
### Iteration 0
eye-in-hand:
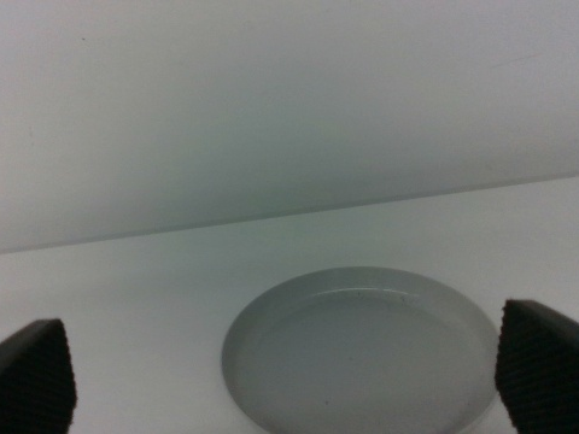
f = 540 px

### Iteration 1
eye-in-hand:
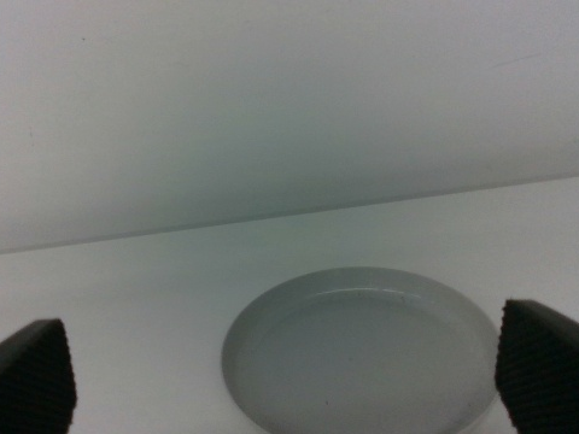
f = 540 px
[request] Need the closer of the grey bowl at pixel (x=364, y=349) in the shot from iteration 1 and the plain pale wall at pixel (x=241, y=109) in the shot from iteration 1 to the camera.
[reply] It looks like the grey bowl is nearer.
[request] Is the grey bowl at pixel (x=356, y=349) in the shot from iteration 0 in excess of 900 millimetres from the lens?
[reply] no
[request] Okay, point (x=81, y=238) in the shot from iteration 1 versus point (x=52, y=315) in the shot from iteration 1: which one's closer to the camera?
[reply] point (x=52, y=315) in the shot from iteration 1
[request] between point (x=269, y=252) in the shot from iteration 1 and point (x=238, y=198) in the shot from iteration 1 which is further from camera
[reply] Point (x=238, y=198) in the shot from iteration 1 lies farther out.
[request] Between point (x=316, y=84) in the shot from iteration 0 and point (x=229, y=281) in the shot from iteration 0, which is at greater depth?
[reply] Point (x=316, y=84) in the shot from iteration 0, I'd say.
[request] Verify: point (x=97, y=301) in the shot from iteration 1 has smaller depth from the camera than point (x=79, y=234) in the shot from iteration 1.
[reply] yes
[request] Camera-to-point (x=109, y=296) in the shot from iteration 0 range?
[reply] 495 millimetres from the camera.
